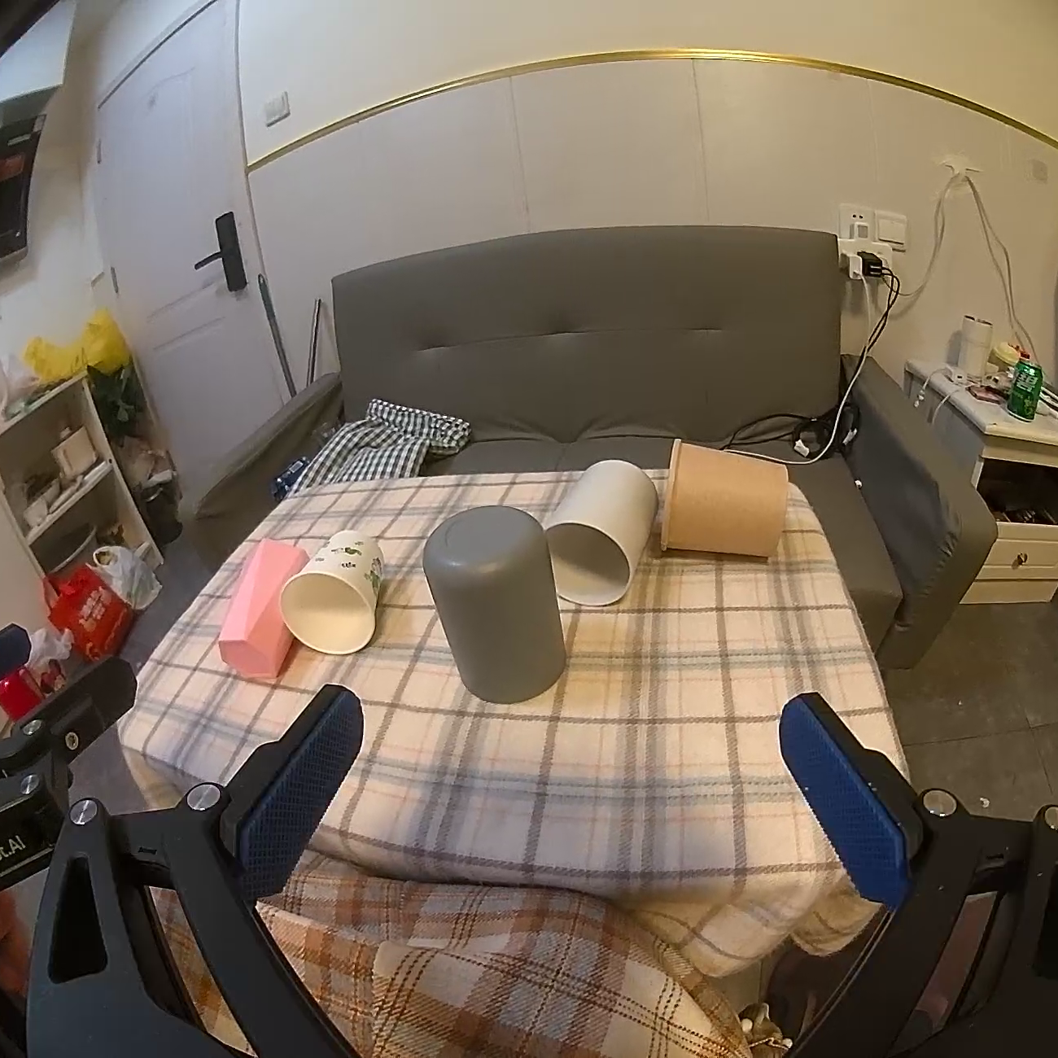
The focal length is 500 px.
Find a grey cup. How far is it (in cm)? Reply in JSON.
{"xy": [497, 603], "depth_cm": 24.8}
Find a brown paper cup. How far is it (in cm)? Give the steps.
Position in the image: (725, 509)
Opposite edges: (719, 551), (731, 452)
Apparent span = √((731 - 719)² + (551 - 452)²) = 100 px
Actual span ≈ 7.4 cm
Distance = focal length × actual span / apparent span = 500 × 7.4 / 100 = 37.0 cm
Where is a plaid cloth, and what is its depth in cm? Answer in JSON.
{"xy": [656, 733], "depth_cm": 26.4}
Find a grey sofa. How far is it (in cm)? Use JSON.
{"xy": [591, 343], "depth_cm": 96.6}
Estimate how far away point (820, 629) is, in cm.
31.0
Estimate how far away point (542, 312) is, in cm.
95.8
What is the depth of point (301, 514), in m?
0.51
